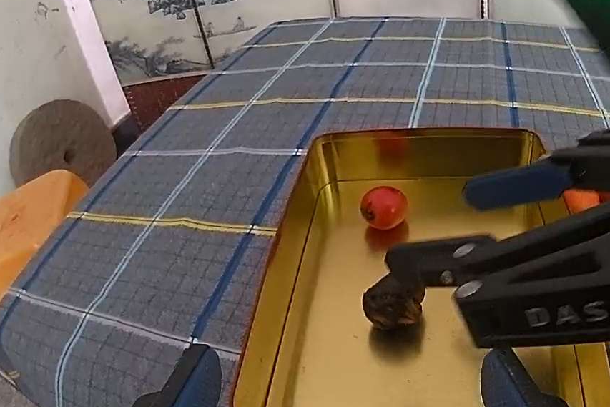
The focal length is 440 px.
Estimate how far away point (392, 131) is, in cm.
33.2
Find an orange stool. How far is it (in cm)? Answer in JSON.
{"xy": [15, 237], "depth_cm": 67.2}
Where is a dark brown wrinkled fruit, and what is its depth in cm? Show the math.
Position in the image: (394, 308)
Opposite edges: (362, 298), (421, 308)
Apparent size = sqrt((421 - 362)**2 + (308 - 298)**2) = 60 px
Real size ~ 3.4 cm
Depth = focal length * real size / apparent size = 440 * 3.4 / 60 = 24.9 cm
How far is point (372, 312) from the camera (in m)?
0.25
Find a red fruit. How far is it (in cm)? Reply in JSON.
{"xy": [385, 208], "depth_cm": 30.3}
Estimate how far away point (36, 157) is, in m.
1.26
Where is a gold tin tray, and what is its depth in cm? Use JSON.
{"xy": [269, 294], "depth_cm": 23.9}
